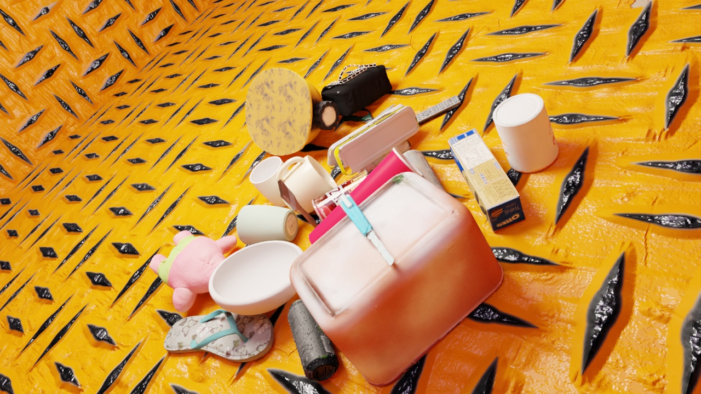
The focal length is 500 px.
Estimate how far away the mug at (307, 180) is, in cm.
102.8
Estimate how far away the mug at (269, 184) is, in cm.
112.1
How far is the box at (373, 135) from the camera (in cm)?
99.4
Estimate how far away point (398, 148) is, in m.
1.016
